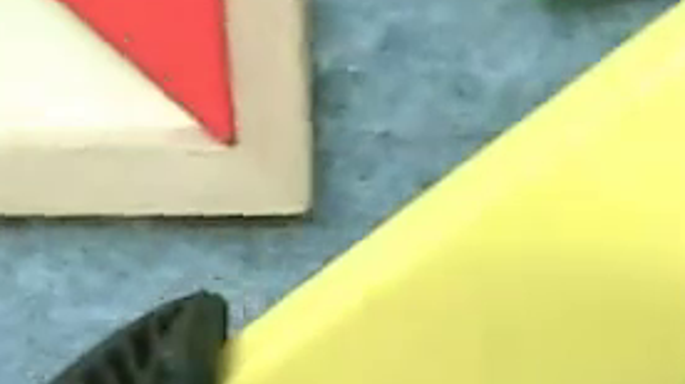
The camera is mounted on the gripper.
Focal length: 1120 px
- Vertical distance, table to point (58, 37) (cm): 0.0
